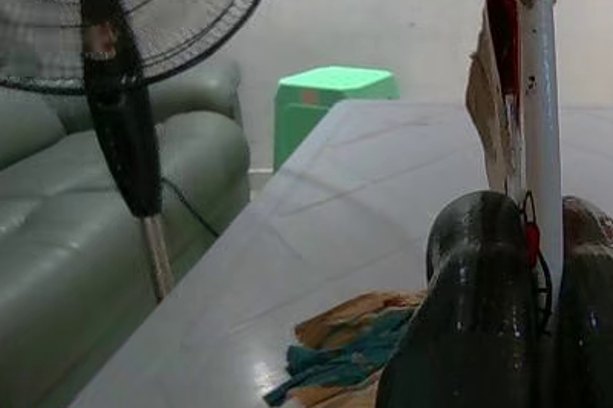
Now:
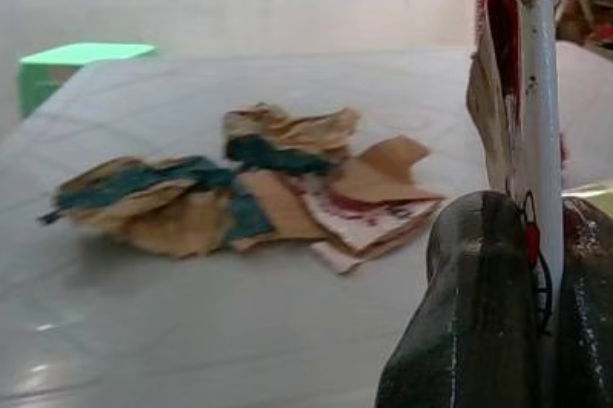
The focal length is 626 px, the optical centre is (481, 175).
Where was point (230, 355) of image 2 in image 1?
out of view
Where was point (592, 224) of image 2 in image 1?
on the gripper
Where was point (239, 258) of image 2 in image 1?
out of view
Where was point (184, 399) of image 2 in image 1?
out of view
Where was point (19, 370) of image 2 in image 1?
out of view
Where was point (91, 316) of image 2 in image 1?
out of view
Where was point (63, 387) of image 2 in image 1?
out of view
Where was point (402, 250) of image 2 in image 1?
out of view
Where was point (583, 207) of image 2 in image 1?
on the gripper
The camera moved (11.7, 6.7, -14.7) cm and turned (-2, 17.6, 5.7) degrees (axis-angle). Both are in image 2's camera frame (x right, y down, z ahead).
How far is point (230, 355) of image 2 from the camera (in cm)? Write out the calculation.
Match in image 1: out of view, so can't triangulate
Depth by eye ≈ 31.2 cm
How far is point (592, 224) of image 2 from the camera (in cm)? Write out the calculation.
Match in image 1: it moves with the camera, so can't triangulate
Depth by eye ≈ 7.8 cm
